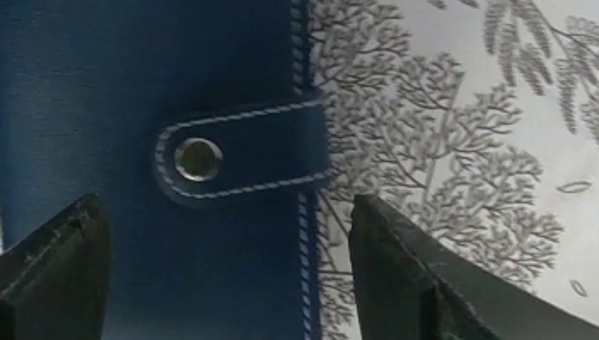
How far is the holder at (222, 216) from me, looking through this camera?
6.6 in.

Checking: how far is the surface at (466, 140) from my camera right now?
7.3 in.

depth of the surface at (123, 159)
6.5 in.

